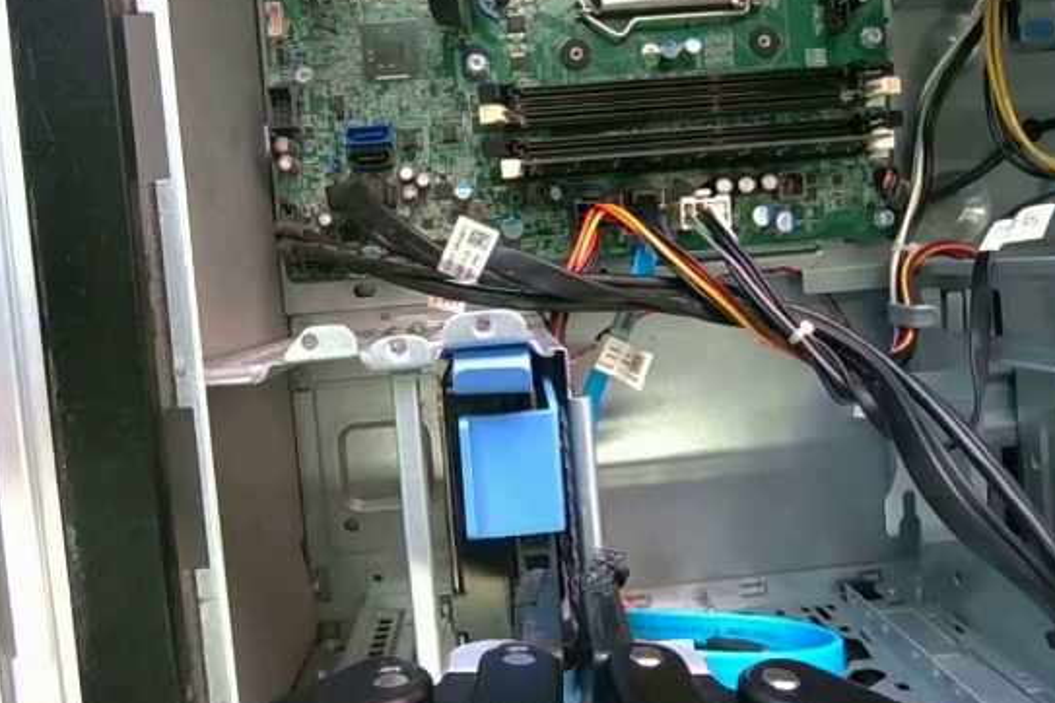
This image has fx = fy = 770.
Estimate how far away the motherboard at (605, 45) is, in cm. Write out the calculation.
Actual size ≈ 24.5 cm
Endpoints: (265, 45), (884, 45)
Size in pixels = 884 - 265 = 619 px
Distance = focal length × actual size / size in pixels = 770 × 24.5 / 619 = 30.5 cm
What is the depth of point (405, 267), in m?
0.245
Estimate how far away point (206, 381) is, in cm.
16.0
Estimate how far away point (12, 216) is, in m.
0.311
